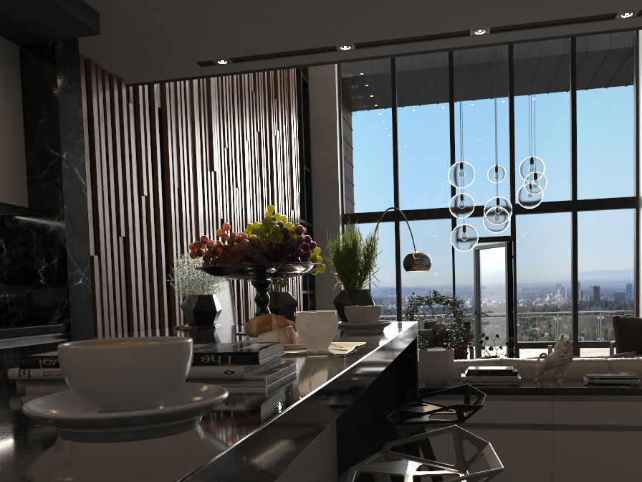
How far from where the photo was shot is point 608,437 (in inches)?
131

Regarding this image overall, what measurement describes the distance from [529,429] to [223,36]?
2.73 m

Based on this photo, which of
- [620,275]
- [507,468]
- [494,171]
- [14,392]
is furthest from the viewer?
[620,275]

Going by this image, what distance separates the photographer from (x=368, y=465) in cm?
118

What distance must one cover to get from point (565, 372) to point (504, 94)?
668cm

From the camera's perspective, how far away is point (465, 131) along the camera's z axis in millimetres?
9734

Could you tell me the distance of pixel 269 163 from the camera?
7199mm

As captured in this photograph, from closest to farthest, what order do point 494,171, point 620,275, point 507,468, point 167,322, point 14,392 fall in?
point 14,392
point 507,468
point 167,322
point 494,171
point 620,275

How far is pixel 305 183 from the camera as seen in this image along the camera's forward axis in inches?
390

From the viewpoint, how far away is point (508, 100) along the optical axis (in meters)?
9.64

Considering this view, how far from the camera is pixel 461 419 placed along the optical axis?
157 centimetres

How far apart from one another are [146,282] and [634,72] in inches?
314

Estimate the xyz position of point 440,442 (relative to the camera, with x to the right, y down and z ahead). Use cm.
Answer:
(69, 116, 351)

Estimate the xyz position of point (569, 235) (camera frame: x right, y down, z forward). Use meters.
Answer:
(3.64, -0.07, 9.28)

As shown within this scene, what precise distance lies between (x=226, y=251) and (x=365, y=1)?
1.95 meters

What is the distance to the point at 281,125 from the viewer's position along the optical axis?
7798 millimetres

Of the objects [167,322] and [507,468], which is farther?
[167,322]

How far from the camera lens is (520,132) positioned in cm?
956

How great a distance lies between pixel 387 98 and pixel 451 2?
6.89 metres

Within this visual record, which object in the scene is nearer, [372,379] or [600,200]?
[372,379]

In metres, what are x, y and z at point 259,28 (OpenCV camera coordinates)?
(-0.32, -1.09, 3.45)

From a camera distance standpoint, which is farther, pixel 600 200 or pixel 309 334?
pixel 600 200

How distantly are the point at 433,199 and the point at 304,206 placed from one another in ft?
6.55
